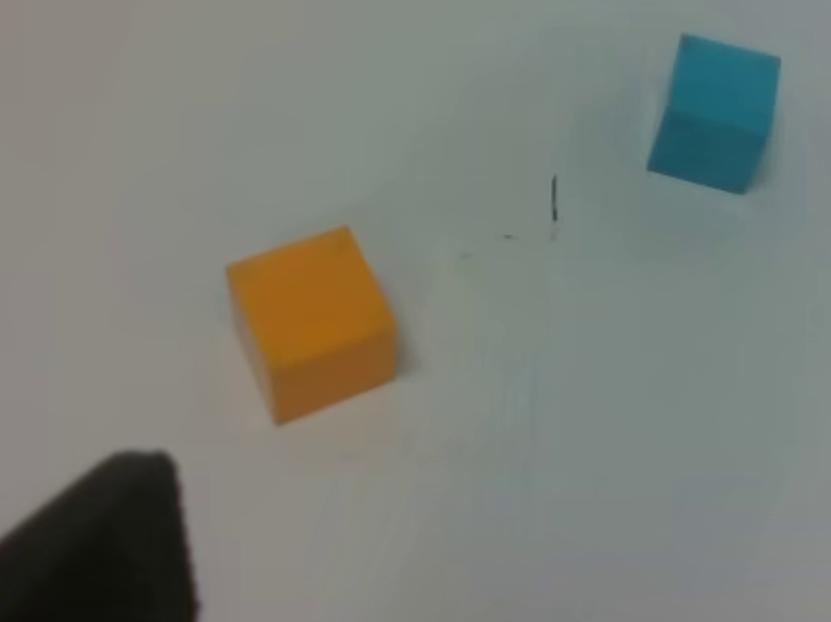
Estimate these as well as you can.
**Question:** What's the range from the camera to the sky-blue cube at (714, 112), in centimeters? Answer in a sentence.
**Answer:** The distance from the camera to the sky-blue cube at (714, 112) is 43.4 centimeters.

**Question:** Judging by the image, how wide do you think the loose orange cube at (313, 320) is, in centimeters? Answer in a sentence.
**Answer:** The width of the loose orange cube at (313, 320) is 4.3 centimeters.

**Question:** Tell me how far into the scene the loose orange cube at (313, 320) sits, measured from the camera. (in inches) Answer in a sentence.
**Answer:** From where the picture was taken, the loose orange cube at (313, 320) is about 14.1 inches away.

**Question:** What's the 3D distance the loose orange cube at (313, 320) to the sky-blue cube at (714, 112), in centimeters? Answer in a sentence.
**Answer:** Measured in 3D, the distance from the loose orange cube at (313, 320) to the sky-blue cube at (714, 112) is 17.0 centimeters.

